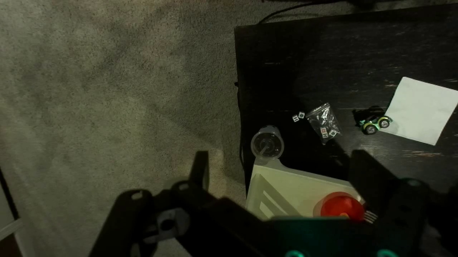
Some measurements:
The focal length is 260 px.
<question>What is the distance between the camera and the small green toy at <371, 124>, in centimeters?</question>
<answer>74.0</answer>
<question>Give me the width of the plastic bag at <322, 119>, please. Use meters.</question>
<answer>0.072</answer>
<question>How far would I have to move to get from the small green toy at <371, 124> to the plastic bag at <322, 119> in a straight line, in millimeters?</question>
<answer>135</answer>
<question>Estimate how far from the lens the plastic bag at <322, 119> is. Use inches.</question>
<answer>32.0</answer>
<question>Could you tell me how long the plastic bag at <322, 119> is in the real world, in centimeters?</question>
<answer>10.7</answer>
